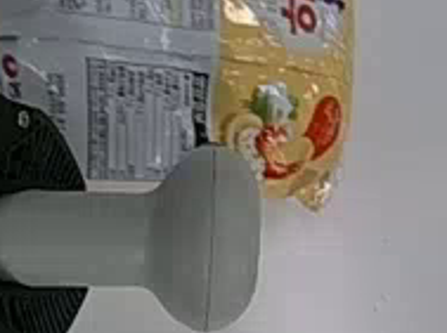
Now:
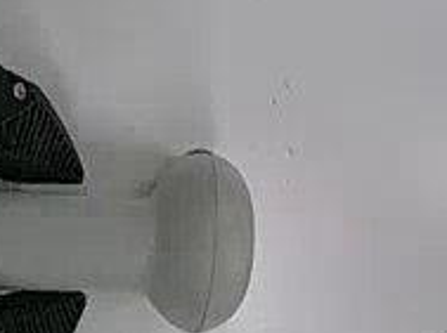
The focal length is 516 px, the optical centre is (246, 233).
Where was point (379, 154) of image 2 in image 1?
[442, 331]
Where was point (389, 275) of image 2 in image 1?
out of view
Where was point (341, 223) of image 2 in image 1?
out of view
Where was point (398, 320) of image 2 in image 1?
out of view
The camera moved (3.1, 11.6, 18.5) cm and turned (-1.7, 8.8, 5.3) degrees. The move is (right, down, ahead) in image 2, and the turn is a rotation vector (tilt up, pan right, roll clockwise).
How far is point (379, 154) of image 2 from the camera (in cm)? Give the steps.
Match in image 1: (442, 331)
Lens distortion: small
Corrected for the turn = (442, 331) rotated by (1.7, -8.8, -5.3) degrees = (362, 297)
Disparity in y = 297 − 154 = 143 px
Pixels from centre = 297 − 233 = 64 px
Depth = (focal length × move down − pixels from centre × move ahead) ÷ disparity = (516 × 11.6 − 64 × 18.5) ÷ 143 = (5985.6 − 1184) ÷ 143 = 4801.6 ÷ 143 = 33.6 cm
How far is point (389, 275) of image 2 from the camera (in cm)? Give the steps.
Match in image 1: out of view, so can't triangulate
Depth ≈ 35.8 cm
